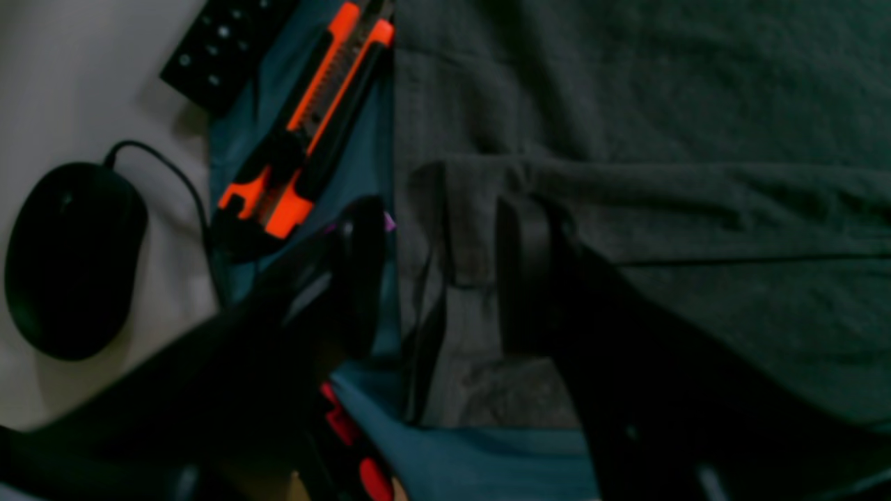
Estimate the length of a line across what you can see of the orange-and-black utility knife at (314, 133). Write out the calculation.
Actual size: about 3.6 cm
Edge pixels: (280, 112), (342, 150)
Size in the image = sqrt((342 - 280)^2 + (150 - 112)^2) = 73 px
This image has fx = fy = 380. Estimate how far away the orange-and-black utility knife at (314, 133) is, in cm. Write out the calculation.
Depth = focal length * actual size / size in the image = 380 * 3.6 / 73 = 18.7 cm
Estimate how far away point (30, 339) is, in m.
0.199
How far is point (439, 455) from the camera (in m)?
0.198
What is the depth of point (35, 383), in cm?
22.1
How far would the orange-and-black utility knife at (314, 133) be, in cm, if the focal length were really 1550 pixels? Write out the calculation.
Depth = focal length * actual size / size in the image = 1550 * 3.6 / 73 = 76.4 cm
